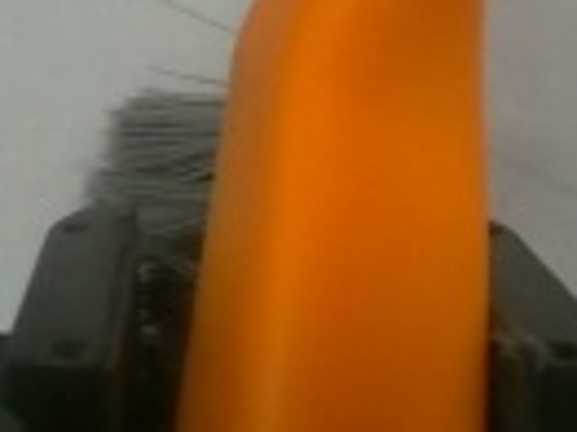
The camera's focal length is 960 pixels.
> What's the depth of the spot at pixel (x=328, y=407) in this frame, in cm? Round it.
about 7 cm
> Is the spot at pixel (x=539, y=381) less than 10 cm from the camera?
yes
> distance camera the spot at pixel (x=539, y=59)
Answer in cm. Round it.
about 14 cm
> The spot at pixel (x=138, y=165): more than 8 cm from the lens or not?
yes
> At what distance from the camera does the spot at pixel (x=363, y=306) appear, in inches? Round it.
about 3 in
